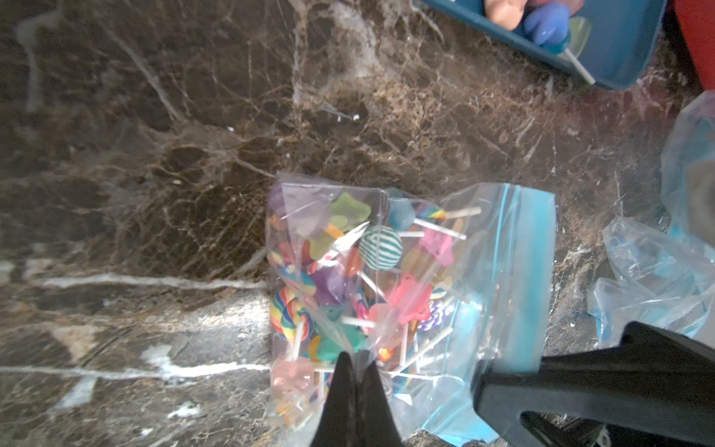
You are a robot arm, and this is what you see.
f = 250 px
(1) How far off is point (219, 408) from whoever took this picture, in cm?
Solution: 12.9 centimetres.
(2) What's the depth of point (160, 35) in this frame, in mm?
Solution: 91 millimetres.
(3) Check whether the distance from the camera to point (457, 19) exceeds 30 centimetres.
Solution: No.
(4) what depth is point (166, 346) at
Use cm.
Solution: 11.3 centimetres.
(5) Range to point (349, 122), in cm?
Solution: 12.6 centimetres.
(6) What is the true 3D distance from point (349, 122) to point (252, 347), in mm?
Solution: 118 millimetres.
